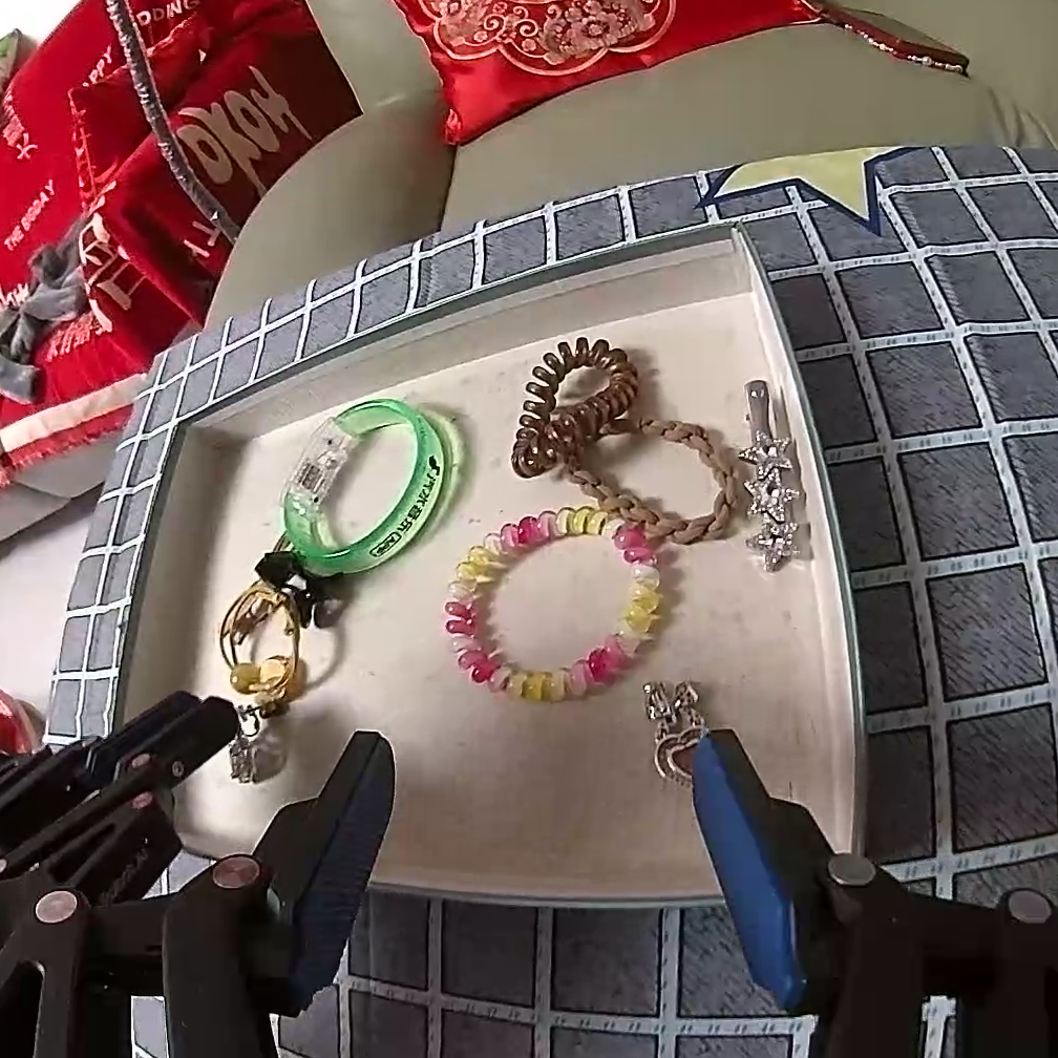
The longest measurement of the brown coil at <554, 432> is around 5.5 cm.
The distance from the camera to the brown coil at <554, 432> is 21.9 cm.
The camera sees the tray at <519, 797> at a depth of 19.3 cm.
